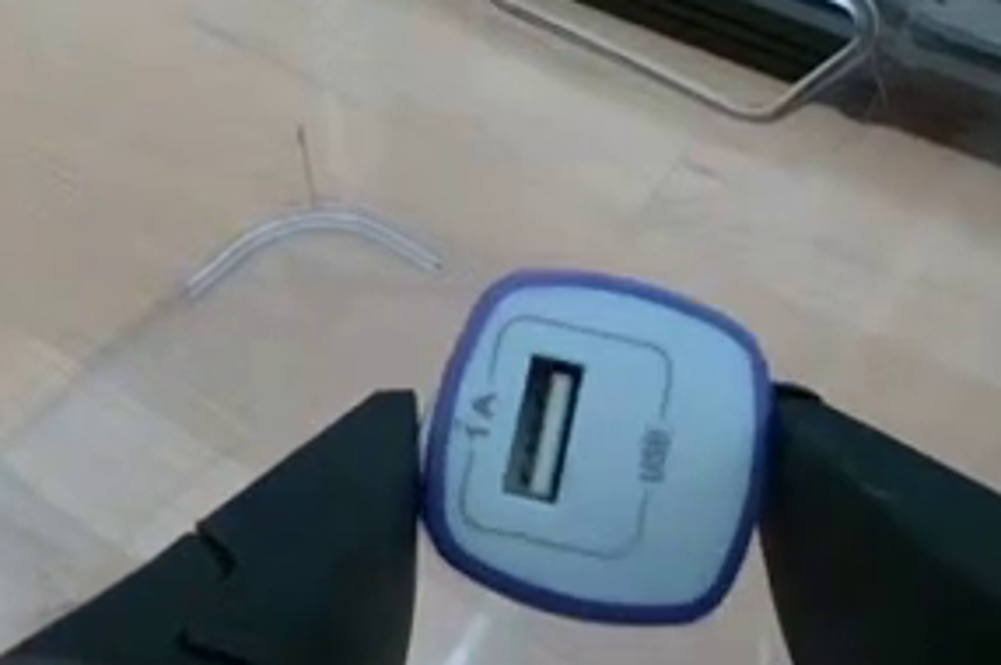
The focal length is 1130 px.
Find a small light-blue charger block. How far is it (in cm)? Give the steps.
Position in the image: (596, 446)
Endpoints: (431, 409), (762, 486)
Apparent span = √((762 − 431)² + (486 − 409)²) = 340 px
Physical span ≈ 2.9 cm
Distance from the camera = focal length × physical span / apparent span = 1130 × 2.9 / 340 = 9.6 cm
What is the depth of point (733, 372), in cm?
9.8
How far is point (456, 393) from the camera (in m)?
0.099
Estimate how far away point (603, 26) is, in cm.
29.8
